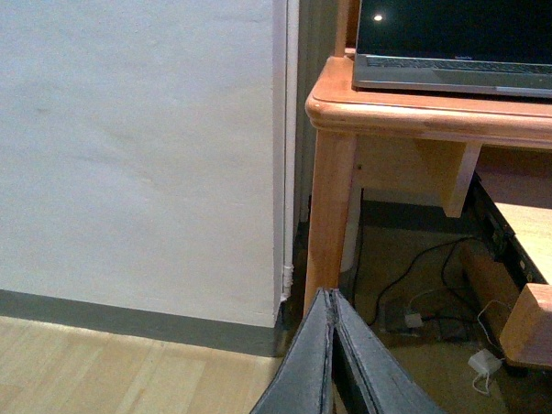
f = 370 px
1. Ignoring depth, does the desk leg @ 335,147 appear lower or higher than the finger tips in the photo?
higher
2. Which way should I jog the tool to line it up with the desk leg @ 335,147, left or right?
right
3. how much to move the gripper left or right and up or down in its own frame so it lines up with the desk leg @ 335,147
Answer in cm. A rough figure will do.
right by 3 cm, down by 4 cm
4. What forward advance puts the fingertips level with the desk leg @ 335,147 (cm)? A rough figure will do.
approx. 26 cm
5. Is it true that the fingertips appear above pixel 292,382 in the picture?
yes
